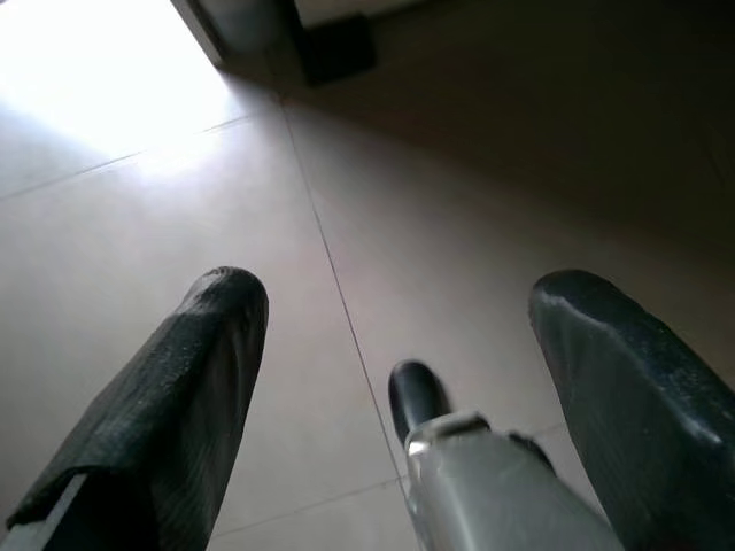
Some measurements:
Question: depth from camera for the point at (x=39, y=233)
(Unit: inches) No need to be exact. Reply in plain English.
Answer: Around 28 inches.

Question: quick check: the point at (x=639, y=327) or the point at (x=315, y=300) closer to cam? Reply in plain English.
Answer: The point at (x=639, y=327), I think.

Question: What's the depth of the point at (x=159, y=163) in this frame (inches)? No need to be exact. Reply in plain English.
Answer: Depth: 28 inches.

Question: Check the photo: how much farther is the point at (x=317, y=245) than the point at (x=226, y=466) (inches)? No need to be exact. Reply in plain English.
Answer: Something like 24 inches.

Question: Are the camera and the point at (x=183, y=152) separated by more than 70 inches?
Answer: no

Question: how far away is the point at (x=159, y=163) from the point at (x=639, y=327)
(Unit: inches) No need to be exact. Reply in plain English.
Answer: Around 30 inches, point to point.

Question: Report the point-to-point distance between the point at (x=226, y=466) and the point at (x=317, y=245). (Unit: inches) No need to be exact. Reply in plain English.
Answer: 24 inches or so.

